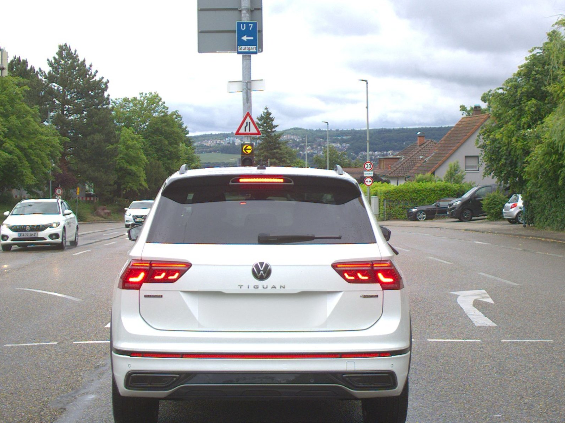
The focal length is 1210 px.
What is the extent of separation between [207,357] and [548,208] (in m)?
43.2

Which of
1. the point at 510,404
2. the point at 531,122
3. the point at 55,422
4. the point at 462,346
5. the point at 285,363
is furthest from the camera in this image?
the point at 531,122

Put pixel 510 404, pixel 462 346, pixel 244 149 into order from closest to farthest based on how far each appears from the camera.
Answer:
1. pixel 510 404
2. pixel 462 346
3. pixel 244 149

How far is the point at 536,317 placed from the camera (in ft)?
48.4

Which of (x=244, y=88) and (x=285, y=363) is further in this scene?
(x=244, y=88)

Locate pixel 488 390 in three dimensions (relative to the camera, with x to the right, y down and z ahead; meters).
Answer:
(1.59, 1.37, 9.32)

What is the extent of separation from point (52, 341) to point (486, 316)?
17.6ft

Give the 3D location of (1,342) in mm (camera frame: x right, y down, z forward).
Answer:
(-2881, 1342, 12434)

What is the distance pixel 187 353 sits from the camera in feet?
22.1

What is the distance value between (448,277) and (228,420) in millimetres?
14511

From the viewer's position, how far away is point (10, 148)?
74.3 metres

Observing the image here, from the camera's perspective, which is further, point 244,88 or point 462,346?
point 244,88

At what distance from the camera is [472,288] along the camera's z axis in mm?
18710

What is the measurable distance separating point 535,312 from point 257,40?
74.7 feet

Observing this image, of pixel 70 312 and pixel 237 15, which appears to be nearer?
pixel 70 312

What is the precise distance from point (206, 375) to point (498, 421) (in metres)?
2.37

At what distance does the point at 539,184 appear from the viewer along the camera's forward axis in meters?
49.0

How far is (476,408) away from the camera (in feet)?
28.1

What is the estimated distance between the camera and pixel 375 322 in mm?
6776

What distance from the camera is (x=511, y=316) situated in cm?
1476

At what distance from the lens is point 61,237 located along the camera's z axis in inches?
1363

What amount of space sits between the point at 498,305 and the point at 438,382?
6.93 m

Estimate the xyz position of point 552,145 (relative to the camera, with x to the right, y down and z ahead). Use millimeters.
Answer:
(9520, -2324, 42641)
